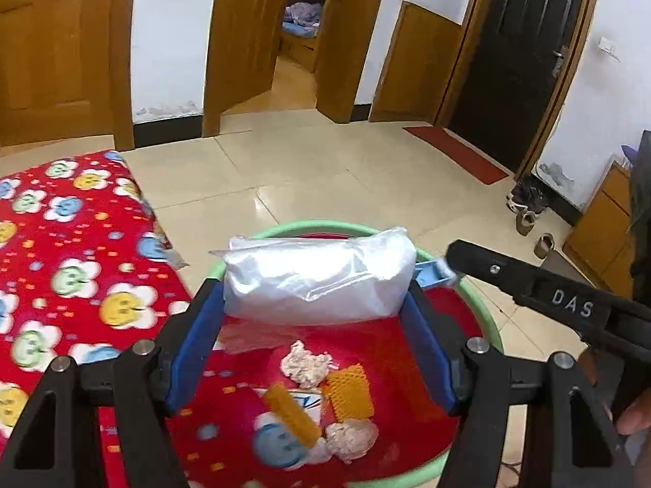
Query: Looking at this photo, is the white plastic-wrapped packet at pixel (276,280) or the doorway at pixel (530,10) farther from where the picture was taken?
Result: the doorway
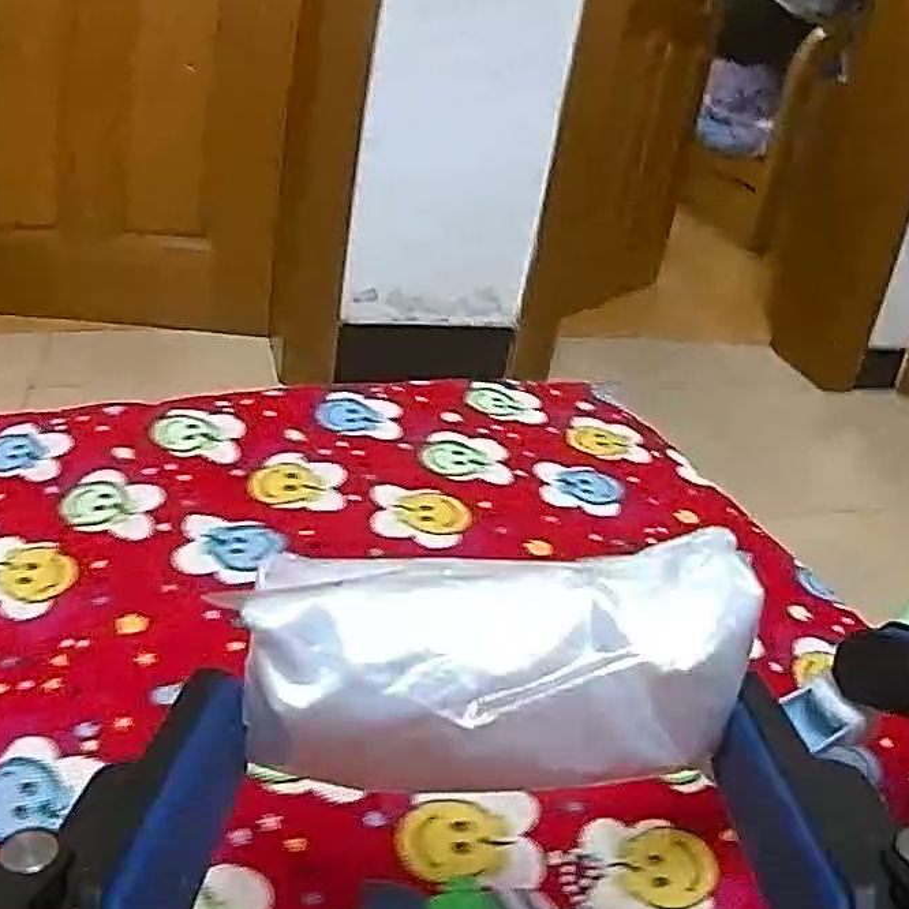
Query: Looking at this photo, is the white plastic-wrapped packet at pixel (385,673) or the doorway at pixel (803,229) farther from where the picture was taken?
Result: the doorway
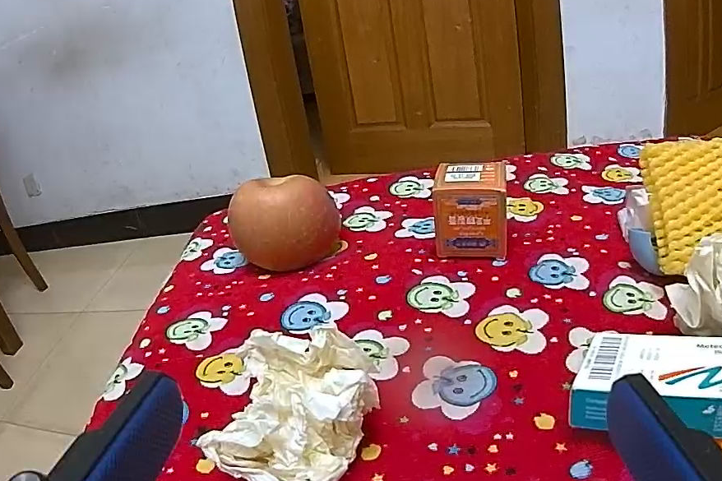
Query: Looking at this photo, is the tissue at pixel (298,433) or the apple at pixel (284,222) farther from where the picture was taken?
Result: the apple
